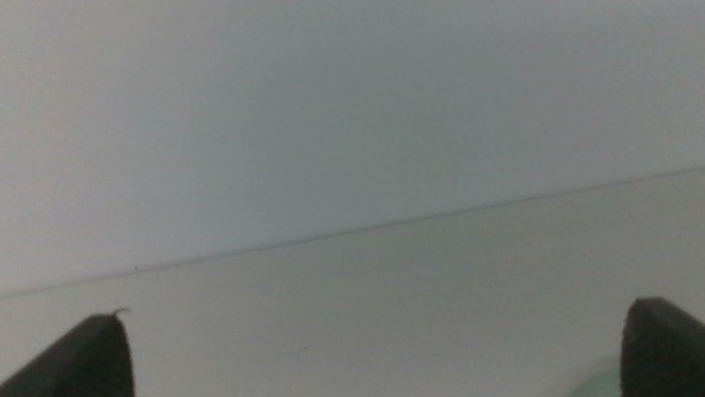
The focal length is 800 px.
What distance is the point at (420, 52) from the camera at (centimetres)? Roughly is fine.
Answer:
60 cm.
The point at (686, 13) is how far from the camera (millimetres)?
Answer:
623 mm.
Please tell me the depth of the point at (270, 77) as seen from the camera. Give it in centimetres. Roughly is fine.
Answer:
58 cm.
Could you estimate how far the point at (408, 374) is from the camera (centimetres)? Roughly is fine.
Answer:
58 cm.
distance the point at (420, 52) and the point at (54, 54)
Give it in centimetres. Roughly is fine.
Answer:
26 cm.
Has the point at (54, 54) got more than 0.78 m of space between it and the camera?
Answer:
No.
